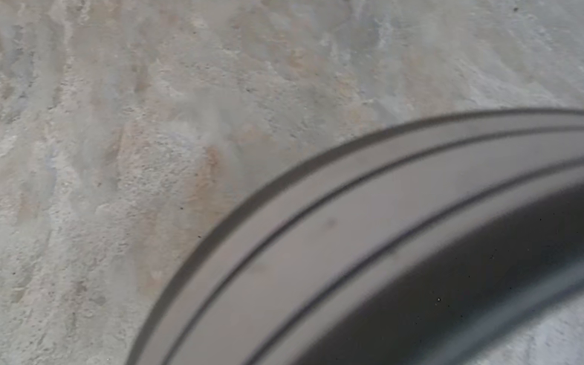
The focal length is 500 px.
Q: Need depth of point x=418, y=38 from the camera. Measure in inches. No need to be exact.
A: Around 14 in.
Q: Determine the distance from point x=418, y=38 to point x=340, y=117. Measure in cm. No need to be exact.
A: Around 8 cm.
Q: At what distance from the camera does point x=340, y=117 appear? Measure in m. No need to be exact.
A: Around 0.34 m.
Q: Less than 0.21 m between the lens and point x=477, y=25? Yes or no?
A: No.
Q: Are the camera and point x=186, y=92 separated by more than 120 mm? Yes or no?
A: Yes.
